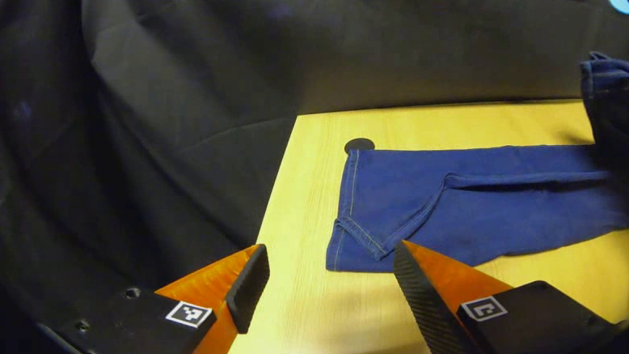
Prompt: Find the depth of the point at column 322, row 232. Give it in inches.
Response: 13.7

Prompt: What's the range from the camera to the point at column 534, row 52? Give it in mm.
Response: 333

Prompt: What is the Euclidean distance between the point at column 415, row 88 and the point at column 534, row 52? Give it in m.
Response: 0.302

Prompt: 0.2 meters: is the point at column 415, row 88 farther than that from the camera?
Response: yes

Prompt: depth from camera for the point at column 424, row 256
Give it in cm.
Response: 12.3

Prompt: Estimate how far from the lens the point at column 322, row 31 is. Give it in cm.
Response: 38.4

